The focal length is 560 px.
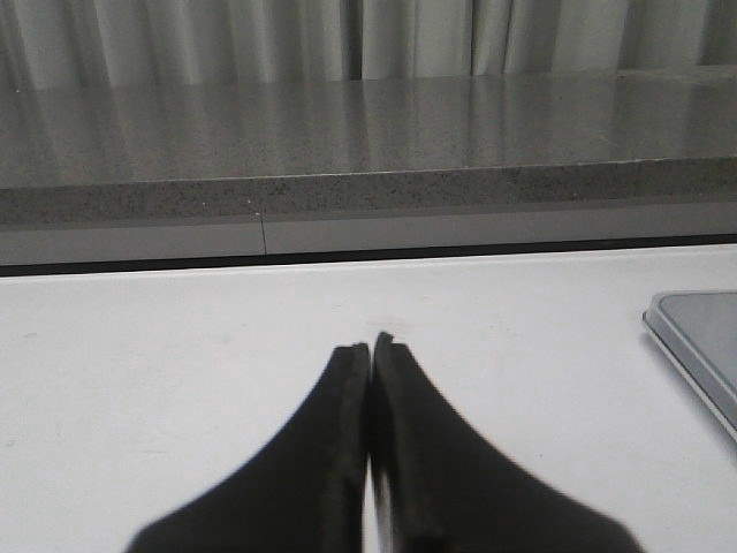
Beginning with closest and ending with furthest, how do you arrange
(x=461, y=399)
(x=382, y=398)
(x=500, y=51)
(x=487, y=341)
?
(x=382, y=398) < (x=461, y=399) < (x=487, y=341) < (x=500, y=51)

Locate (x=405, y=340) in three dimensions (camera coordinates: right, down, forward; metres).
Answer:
(0.029, 0.072, 0.454)

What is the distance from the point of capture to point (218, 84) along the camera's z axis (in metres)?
1.112

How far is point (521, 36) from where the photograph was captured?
1093mm

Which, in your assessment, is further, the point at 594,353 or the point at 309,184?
the point at 309,184

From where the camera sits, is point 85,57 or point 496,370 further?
point 85,57

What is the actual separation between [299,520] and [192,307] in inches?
18.78

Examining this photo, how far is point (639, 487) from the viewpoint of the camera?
314 millimetres

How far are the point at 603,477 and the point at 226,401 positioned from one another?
244 millimetres

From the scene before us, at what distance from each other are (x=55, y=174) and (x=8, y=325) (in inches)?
6.40

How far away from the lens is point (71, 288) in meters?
0.552

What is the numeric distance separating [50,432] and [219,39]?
922 millimetres

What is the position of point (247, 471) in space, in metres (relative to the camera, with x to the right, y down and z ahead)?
(-0.016, 0.028, 0.073)

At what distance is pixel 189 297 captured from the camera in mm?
528

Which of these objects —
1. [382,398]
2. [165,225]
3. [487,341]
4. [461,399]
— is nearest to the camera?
[382,398]

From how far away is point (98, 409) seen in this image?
0.389 m

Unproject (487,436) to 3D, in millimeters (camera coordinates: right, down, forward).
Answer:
(74, 116, 354)

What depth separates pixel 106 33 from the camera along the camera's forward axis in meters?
1.067

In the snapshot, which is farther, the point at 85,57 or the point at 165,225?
the point at 85,57

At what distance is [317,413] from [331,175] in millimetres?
466

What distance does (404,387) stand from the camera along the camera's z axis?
0.328 ft

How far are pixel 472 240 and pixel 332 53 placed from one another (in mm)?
649

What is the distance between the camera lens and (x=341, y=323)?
47.9cm
